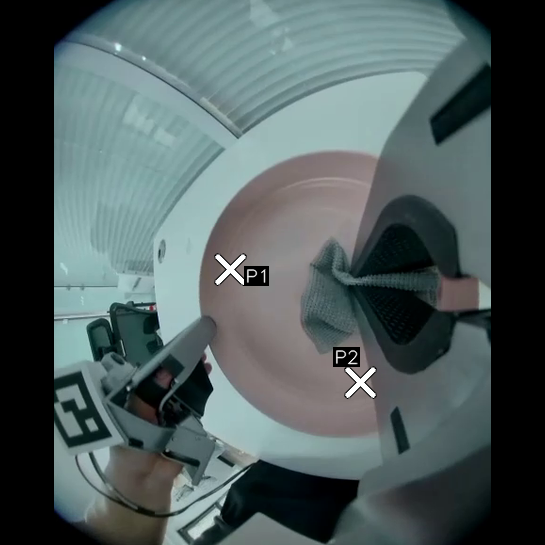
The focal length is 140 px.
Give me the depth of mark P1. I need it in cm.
16.9

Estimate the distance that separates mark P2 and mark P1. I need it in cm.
18.4

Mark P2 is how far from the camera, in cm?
9.9

